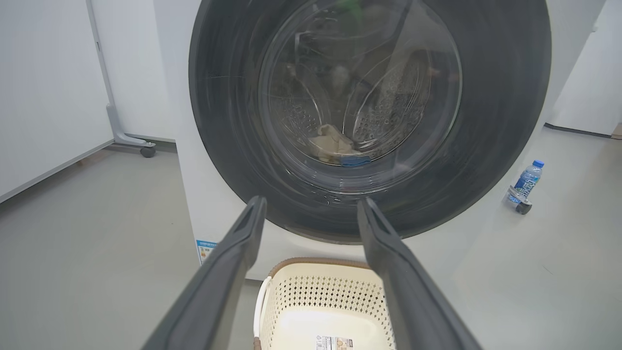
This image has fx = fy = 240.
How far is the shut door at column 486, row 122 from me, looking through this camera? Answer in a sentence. The shut door at column 486, row 122 is at a depth of 32.9 cm.
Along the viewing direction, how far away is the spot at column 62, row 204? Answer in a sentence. The depth of the spot at column 62, row 204 is 77.3 cm.
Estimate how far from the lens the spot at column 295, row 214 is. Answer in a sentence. The camera sees the spot at column 295, row 214 at a depth of 41.9 cm.
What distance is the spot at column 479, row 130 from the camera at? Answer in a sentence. From where the picture was taken, the spot at column 479, row 130 is about 33.7 cm away.
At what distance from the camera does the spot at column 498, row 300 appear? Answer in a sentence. The spot at column 498, row 300 is at a depth of 61.8 cm.
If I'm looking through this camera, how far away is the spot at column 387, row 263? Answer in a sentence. The spot at column 387, row 263 appears at a camera distance of 7.7 cm.
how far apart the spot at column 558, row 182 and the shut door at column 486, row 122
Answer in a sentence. The segment joining the spot at column 558, row 182 and the shut door at column 486, row 122 has a length of 153.3 cm.
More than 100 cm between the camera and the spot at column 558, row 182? yes
